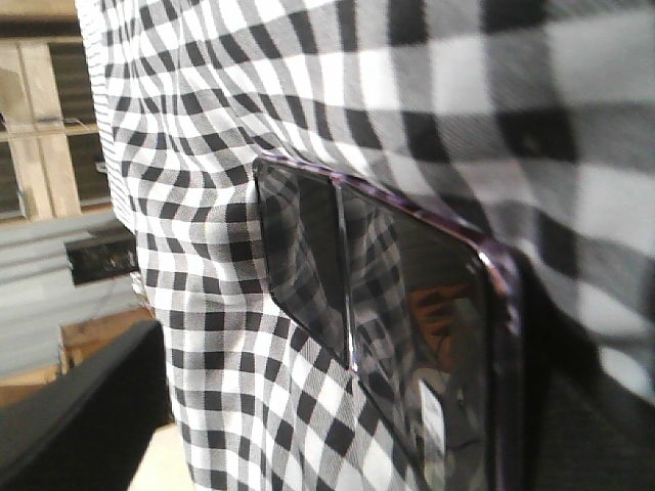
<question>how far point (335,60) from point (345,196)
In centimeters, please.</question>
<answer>~5.5 cm</answer>
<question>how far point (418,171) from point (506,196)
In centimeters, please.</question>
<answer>~1.9 cm</answer>
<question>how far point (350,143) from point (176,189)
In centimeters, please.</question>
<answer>~17.5 cm</answer>
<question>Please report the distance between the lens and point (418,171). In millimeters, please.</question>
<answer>~100 mm</answer>
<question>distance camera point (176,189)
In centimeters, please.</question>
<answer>~26.8 cm</answer>
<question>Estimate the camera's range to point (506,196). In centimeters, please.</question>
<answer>~8.7 cm</answer>
